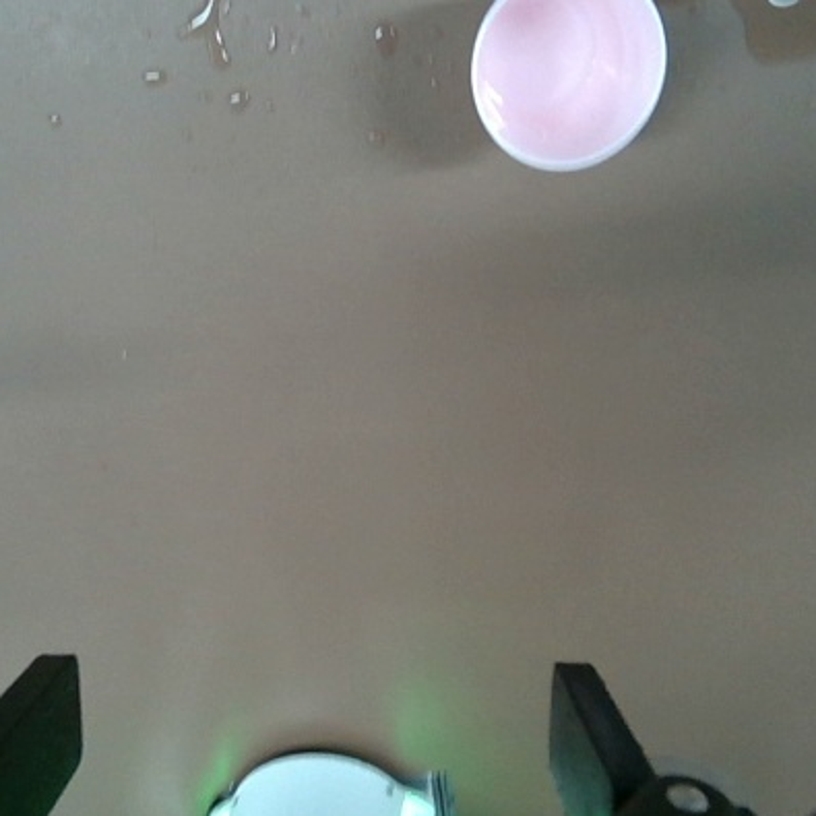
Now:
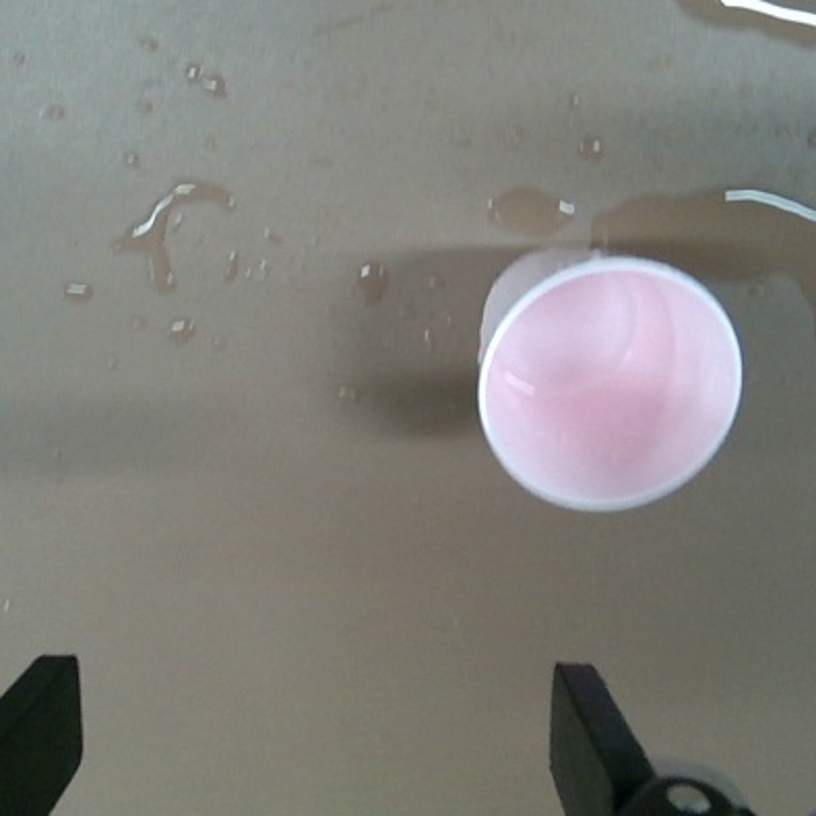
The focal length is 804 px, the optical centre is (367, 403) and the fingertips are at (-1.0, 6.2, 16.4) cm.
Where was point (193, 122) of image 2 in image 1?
out of view
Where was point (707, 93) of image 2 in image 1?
out of view
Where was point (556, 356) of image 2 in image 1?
[528, 68]
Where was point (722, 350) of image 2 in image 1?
[652, 32]
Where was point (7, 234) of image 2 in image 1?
[95, 35]
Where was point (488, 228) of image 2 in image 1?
out of view
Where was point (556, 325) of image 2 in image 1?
[522, 36]
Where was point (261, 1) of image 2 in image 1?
out of view
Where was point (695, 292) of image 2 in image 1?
out of view
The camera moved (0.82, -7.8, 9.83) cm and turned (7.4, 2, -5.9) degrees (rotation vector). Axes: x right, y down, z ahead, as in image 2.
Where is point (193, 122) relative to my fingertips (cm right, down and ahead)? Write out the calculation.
Match in image 1: out of view, so can't triangulate
Depth by eye ~ 29.1 cm
Right of the camera = (x - centre x) * depth / focal length = (193 - 367) * 29.1 / 804 = -6.3 cm
Down from the camera = (y - centre y) * depth / focal length = (122 - 403) * 29.1 / 804 = -10.2 cm
From the fingertips = (right, down, depth) - fingertips = (-6.3, -10.2, 29.1) - (-1.0, 6.2, 16.4) = (-5.3, -16.4, 12.7) cm
Is that point where the fingertips would close? no
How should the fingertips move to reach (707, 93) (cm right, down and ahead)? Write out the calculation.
Match in image 1: out of view, so can't triangulate
Depth by eye ~ 28.2 cm
Right of the camera = (x - centre x) * depth / focal length = (707 - 367) * 28.2 / 804 = 11.9 cm
Down from the camera = (y - centre y) * depth / focal length = (93 - 403) * 28.2 / 804 = -10.9 cm
From the fingertips = (right, down, depth) - fingertips = (11.9, -10.9, 28.2) - (-1.0, 6.2, 16.4) = (12.9, -17.1, 11.8) cm
Is that point where the fingertips would close? no
